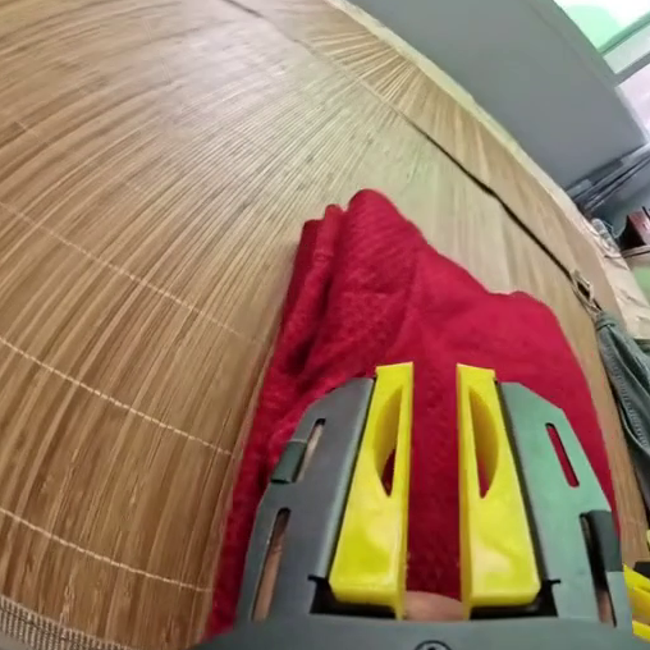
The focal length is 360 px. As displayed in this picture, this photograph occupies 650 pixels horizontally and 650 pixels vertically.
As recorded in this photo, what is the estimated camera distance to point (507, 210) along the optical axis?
76.2 centimetres

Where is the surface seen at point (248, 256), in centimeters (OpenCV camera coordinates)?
(-6.1, -5.4, 28.7)

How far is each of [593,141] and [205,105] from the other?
8.873 ft

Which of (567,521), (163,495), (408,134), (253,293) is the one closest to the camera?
(567,521)

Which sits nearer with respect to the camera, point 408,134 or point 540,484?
point 540,484

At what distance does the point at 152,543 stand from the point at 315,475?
0.432 feet

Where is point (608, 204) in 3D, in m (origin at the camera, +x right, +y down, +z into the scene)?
(2.013, -1.003, 2.053)

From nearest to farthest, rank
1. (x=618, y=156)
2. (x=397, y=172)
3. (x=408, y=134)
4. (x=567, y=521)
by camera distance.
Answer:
(x=567, y=521) < (x=397, y=172) < (x=408, y=134) < (x=618, y=156)

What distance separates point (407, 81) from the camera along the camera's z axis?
2.995ft

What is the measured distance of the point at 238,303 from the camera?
26.0 centimetres

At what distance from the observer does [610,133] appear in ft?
5.945

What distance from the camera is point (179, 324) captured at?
228mm

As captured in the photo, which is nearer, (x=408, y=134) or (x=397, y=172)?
(x=397, y=172)

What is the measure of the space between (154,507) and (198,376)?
7.9 cm

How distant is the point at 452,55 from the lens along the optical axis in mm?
1862

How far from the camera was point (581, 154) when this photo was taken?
1989 millimetres

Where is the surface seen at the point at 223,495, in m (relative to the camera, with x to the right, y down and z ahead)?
(-0.060, 0.090, 0.185)

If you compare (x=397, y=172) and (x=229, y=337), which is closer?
(x=229, y=337)

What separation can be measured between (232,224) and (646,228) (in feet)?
8.173

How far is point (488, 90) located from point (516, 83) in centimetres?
19.1

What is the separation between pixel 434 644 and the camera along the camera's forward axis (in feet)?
0.129

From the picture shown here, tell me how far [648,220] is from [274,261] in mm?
2545

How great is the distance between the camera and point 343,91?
58.9 cm
